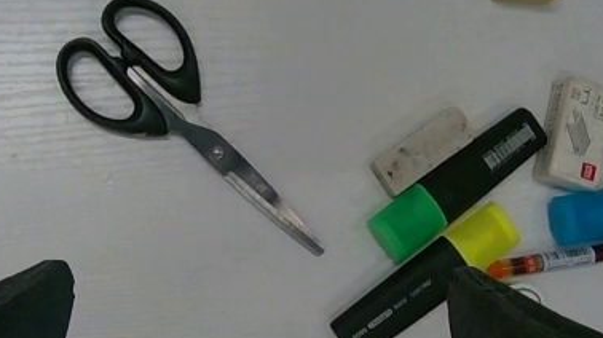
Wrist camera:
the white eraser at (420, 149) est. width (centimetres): 2
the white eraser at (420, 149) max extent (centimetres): 6
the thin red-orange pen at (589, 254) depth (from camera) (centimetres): 33
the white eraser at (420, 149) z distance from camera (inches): 12
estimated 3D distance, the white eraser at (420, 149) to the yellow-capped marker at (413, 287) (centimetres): 7
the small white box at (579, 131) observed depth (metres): 0.32
